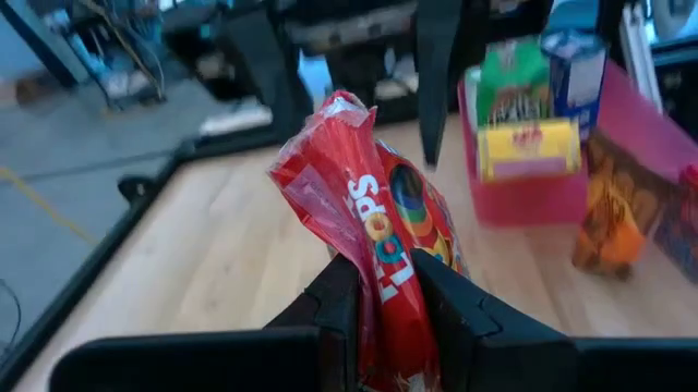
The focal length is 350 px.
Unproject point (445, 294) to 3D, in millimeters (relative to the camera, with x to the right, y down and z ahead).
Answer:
(20, 20, 74)

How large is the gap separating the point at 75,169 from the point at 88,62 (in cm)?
168.0

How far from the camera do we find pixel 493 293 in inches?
12.31

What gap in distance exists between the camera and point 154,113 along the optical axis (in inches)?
146.61

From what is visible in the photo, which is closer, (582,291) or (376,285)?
(376,285)

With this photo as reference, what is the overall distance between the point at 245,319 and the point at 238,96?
24.2 centimetres

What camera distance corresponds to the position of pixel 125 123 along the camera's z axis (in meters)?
3.69

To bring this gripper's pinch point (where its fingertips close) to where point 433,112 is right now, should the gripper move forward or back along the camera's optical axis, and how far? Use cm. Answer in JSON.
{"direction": "forward", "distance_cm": 2.0}

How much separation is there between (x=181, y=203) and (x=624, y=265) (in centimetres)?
56.9

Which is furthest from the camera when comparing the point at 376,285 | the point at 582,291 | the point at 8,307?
the point at 8,307

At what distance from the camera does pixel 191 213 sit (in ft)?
1.75

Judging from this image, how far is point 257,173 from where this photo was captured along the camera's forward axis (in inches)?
22.60

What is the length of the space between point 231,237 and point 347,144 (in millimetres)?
410

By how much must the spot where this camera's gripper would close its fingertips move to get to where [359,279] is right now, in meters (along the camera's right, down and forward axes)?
(-0.008, 0.000, -0.025)

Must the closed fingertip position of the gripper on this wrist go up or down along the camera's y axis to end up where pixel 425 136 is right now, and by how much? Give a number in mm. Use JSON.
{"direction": "up", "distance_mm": 42}

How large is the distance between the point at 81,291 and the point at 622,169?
0.59 metres

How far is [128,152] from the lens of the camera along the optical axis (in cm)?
305.4

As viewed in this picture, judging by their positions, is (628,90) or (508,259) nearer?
(508,259)

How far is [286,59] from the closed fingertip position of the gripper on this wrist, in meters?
0.10

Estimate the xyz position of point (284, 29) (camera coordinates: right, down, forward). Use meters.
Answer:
(-0.032, -0.081, 0.167)

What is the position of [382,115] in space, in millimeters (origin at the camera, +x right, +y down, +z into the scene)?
(50, -138, 583)

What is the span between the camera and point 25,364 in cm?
38.1

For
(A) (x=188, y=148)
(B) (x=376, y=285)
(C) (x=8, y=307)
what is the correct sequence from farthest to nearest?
1. (C) (x=8, y=307)
2. (A) (x=188, y=148)
3. (B) (x=376, y=285)

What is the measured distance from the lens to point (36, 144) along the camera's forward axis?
12.623ft

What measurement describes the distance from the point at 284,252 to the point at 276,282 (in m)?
0.04

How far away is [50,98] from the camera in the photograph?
16.925 ft

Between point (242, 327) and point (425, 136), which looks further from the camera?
point (242, 327)
